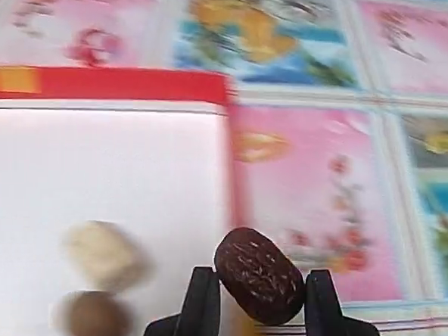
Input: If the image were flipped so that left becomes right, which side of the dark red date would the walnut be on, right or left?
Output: right
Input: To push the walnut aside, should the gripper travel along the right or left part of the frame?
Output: left
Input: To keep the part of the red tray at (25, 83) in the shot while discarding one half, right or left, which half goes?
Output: right
